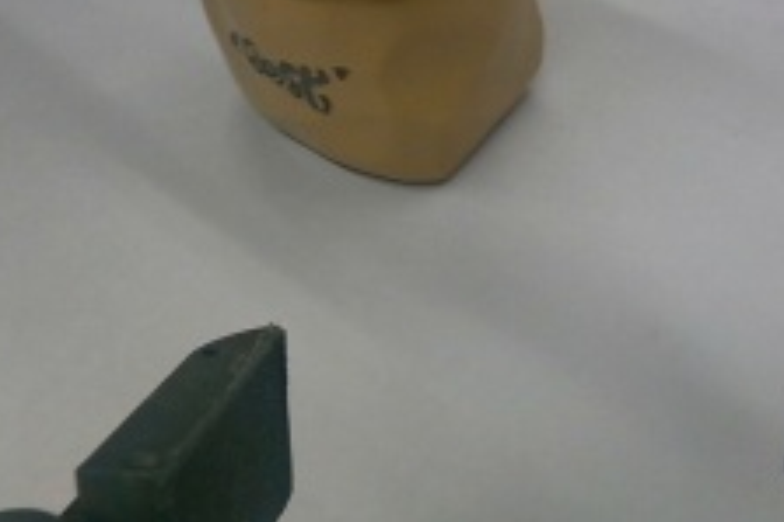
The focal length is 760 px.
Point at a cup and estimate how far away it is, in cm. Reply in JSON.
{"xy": [372, 57], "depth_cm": 15.9}
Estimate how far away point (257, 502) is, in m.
0.087
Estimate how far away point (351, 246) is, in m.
0.188
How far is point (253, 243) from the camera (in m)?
0.191
